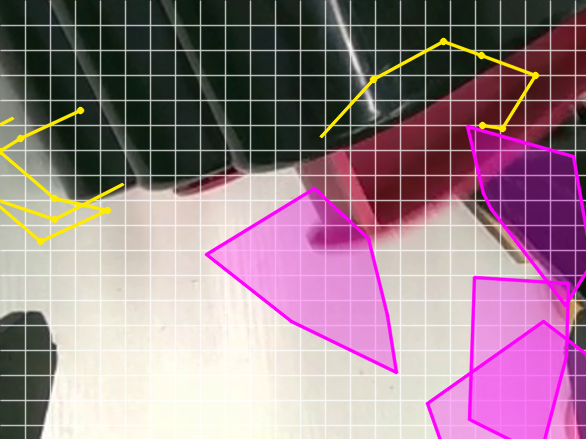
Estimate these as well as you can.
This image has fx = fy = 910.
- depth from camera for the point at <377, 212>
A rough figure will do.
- 10 inches.
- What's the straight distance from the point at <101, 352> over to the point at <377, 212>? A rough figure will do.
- 6 inches.
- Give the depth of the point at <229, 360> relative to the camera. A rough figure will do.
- 15 inches.
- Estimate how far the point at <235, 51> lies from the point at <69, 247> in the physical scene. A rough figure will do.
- 6 inches.
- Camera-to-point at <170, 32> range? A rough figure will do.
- 10 inches.
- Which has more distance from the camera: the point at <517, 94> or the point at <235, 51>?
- The point at <517, 94>.
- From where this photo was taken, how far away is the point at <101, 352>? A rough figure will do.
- 14 inches.
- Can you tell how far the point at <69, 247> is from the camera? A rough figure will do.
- 14 inches.
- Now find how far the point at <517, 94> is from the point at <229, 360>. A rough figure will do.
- 7 inches.
